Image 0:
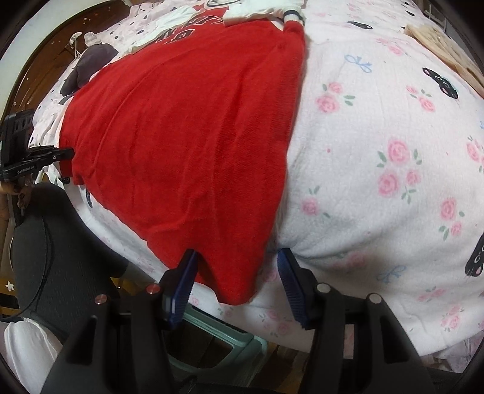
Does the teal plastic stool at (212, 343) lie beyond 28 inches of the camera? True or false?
false
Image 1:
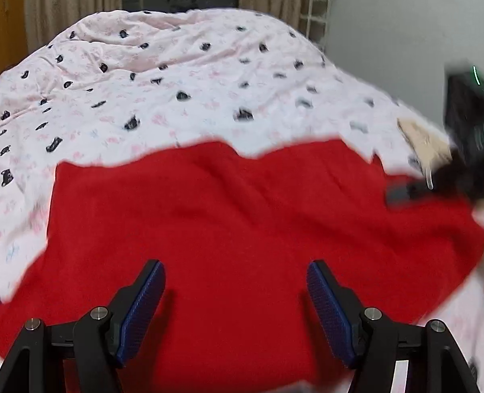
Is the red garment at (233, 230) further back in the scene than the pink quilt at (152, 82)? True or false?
false
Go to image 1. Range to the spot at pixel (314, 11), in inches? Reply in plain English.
The spot at pixel (314, 11) has a depth from the camera of 59 inches.
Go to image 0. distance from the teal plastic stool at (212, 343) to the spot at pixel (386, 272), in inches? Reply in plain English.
The direct distance between the teal plastic stool at (212, 343) and the spot at pixel (386, 272) works out to 18 inches.
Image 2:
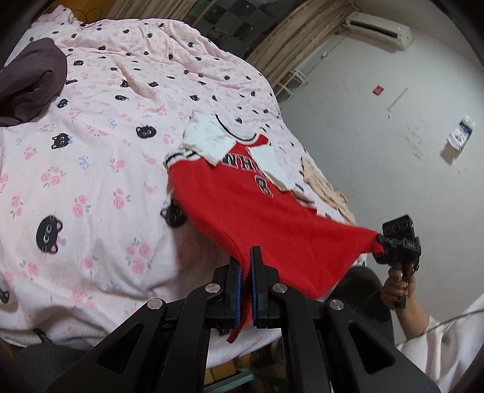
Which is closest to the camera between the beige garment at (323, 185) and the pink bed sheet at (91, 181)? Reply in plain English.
Looking at the beige garment at (323, 185) and the pink bed sheet at (91, 181), what sits nearer the lens is the pink bed sheet.
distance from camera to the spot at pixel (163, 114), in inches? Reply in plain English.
The distance between the lens and the spot at pixel (163, 114) is 12 inches.
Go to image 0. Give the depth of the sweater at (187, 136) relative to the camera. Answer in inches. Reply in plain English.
From the lens, the sweater at (187, 136) is about 4 inches away.
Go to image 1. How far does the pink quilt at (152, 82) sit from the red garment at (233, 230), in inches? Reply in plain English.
A string stretched from the red garment at (233, 230) to the pink quilt at (152, 82) would measure 17 inches.
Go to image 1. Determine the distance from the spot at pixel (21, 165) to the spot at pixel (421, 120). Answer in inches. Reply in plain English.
As the crow flies, the spot at pixel (21, 165) to the spot at pixel (421, 120) is 30 inches.
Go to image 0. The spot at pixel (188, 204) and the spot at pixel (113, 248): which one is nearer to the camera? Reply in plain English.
Comparing the spot at pixel (188, 204) and the spot at pixel (113, 248), the smaller distance from the camera belongs to the spot at pixel (188, 204).
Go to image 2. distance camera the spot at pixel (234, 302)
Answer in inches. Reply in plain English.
Looking through the camera, the spot at pixel (234, 302) is about 3 inches away.
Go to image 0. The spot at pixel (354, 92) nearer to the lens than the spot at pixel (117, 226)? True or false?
true
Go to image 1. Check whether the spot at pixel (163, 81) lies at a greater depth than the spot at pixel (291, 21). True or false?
false
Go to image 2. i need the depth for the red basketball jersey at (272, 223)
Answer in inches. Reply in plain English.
Seen from the camera, the red basketball jersey at (272, 223) lies at a depth of 10 inches.
